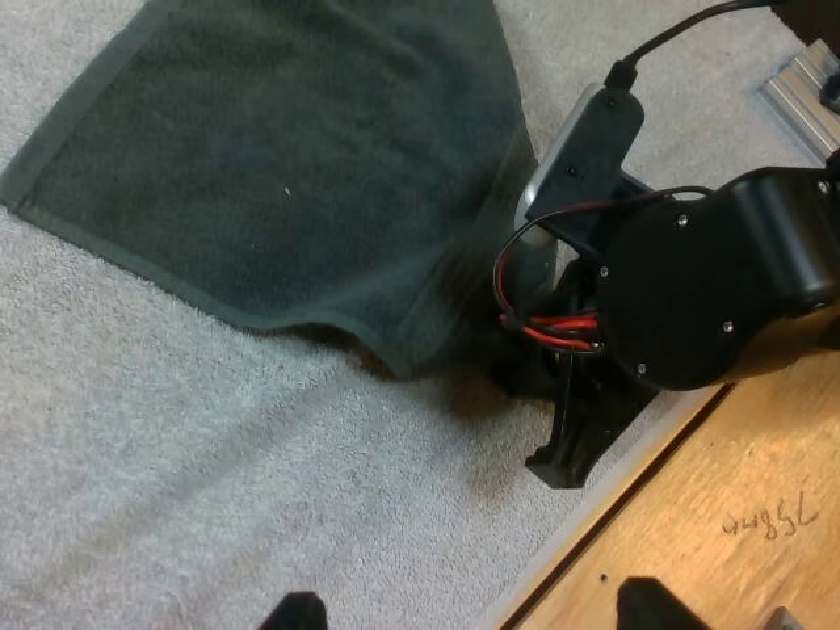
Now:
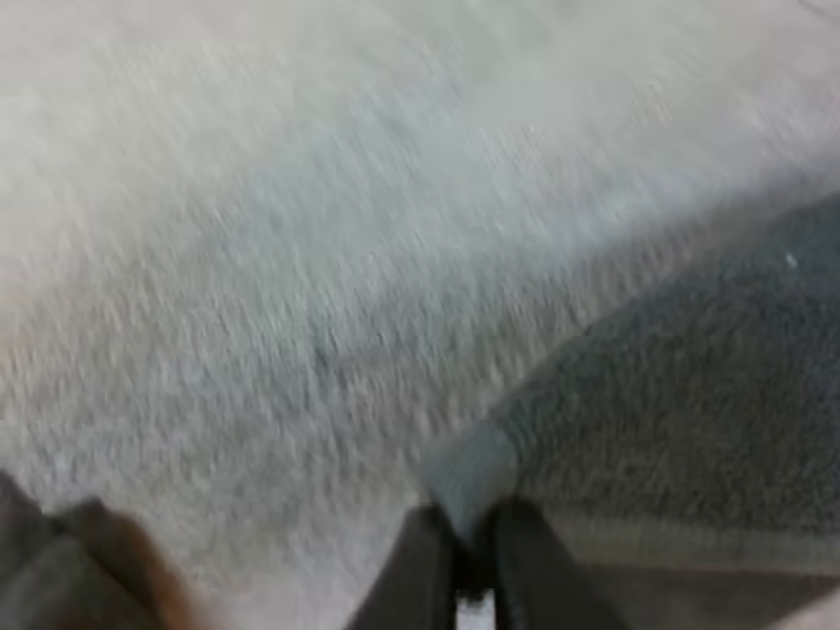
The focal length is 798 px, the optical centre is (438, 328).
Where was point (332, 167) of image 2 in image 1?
out of view
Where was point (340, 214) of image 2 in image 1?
out of view
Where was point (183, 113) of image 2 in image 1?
out of view
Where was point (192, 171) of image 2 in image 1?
out of view
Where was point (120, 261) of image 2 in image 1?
out of view
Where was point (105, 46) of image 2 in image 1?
out of view
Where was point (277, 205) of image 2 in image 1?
out of view
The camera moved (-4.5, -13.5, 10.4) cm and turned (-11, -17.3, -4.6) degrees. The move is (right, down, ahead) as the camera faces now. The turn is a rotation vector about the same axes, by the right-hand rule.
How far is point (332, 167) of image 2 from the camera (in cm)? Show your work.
Same point in image 1: out of view, so can't triangulate
Depth ≈ 24.9 cm
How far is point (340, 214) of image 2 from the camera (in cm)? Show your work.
Same point in image 1: out of view, so can't triangulate
Depth ≈ 24.9 cm
